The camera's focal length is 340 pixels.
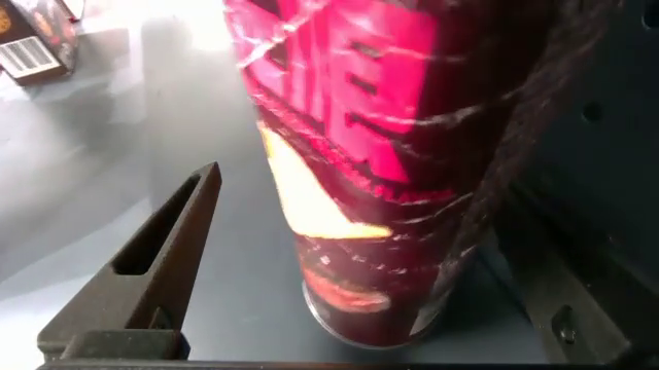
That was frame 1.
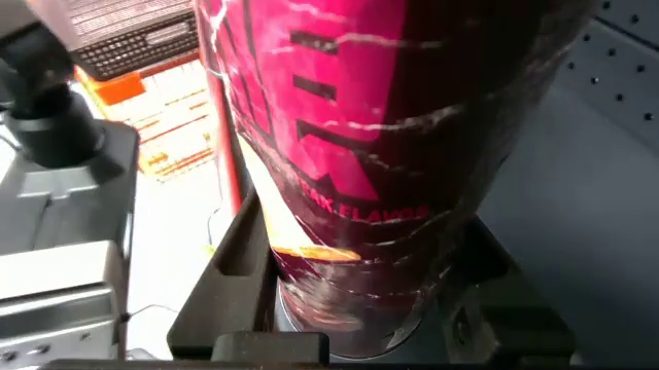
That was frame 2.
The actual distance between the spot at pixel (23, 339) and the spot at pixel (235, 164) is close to 0.269 metres.
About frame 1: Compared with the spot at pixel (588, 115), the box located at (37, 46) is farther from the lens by 0.196 metres.
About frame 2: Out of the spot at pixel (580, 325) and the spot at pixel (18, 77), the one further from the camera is the spot at pixel (18, 77).
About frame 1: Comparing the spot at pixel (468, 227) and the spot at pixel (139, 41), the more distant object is the spot at pixel (139, 41).
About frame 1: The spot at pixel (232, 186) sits 0.216 metres from the camera.
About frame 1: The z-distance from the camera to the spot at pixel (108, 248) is 0.190 metres.
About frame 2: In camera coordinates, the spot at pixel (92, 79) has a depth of 0.544 metres.
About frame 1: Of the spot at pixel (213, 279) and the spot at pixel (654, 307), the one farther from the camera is the spot at pixel (213, 279).
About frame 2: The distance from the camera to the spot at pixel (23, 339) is 0.308 metres.
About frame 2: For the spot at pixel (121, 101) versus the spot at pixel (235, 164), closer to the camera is the spot at pixel (235, 164).
